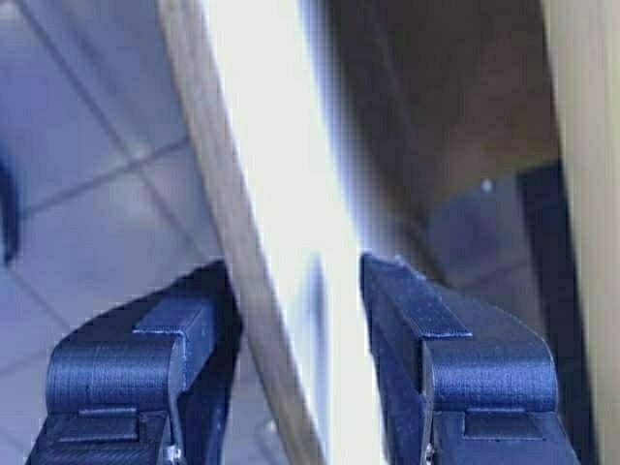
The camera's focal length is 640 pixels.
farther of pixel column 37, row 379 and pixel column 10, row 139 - Pixel column 37, row 379
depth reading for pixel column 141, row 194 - 986 millimetres
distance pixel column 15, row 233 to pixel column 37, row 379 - 286 millimetres
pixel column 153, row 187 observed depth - 982 millimetres
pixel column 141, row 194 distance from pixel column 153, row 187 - 21 millimetres
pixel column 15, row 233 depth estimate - 992 millimetres
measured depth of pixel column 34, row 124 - 896 millimetres
